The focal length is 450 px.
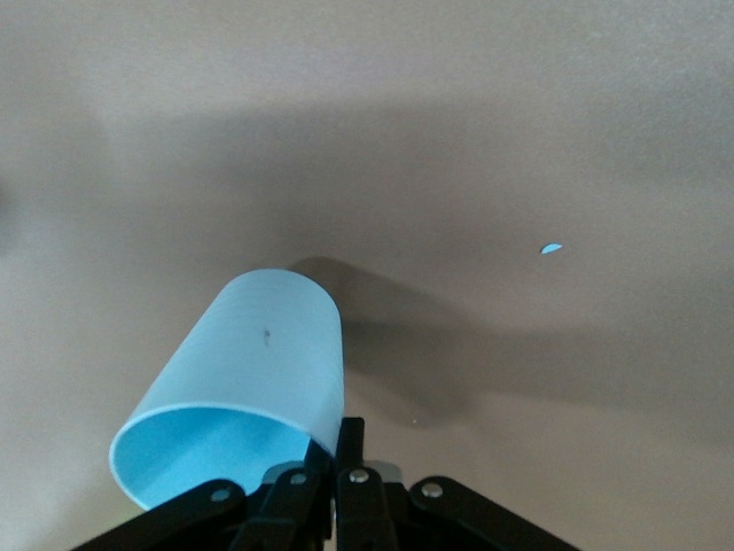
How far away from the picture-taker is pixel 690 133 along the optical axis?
15.1 cm

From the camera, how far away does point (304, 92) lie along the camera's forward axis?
18.7 cm

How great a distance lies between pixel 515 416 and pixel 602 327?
0.06 meters

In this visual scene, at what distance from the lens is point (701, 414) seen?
189 millimetres

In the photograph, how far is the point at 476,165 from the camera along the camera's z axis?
0.18 meters

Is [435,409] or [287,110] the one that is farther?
[435,409]

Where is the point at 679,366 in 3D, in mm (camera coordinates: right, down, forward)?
(130, 37, 184)

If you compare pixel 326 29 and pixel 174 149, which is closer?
pixel 326 29

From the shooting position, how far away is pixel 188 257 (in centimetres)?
24.2

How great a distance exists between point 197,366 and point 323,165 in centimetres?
10.2

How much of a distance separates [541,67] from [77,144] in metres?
0.23

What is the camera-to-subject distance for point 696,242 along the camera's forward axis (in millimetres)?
164

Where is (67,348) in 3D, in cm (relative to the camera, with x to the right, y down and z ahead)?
(-21.4, 5.0, 31.1)

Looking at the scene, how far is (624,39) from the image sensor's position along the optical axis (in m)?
0.15

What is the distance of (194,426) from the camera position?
17.8 cm

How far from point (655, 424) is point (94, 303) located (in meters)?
0.32

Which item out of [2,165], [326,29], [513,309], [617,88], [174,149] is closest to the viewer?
[617,88]

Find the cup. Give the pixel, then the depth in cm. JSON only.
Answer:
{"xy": [247, 385], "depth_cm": 13.3}
